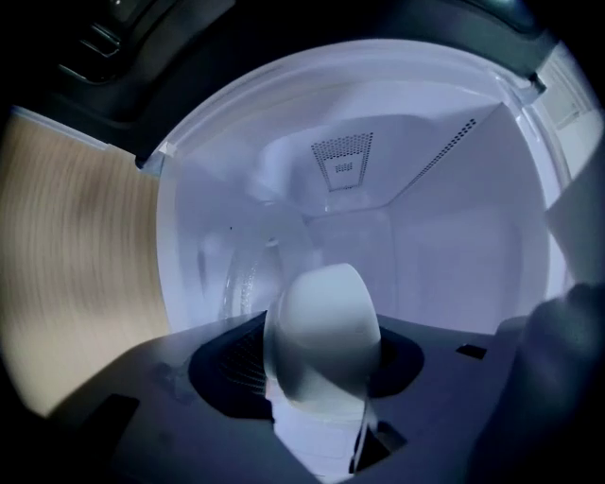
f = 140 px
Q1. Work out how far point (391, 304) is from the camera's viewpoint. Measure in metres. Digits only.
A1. 0.261

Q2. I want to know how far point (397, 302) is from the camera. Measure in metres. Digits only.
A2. 0.251

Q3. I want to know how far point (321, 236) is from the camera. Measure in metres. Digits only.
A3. 0.296

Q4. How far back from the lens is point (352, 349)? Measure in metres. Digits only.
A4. 0.061

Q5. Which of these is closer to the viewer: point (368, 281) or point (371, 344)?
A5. point (371, 344)

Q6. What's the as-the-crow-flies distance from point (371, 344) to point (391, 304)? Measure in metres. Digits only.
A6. 0.263

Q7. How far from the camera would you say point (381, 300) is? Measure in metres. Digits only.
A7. 0.268

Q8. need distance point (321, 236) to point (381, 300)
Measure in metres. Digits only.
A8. 0.186

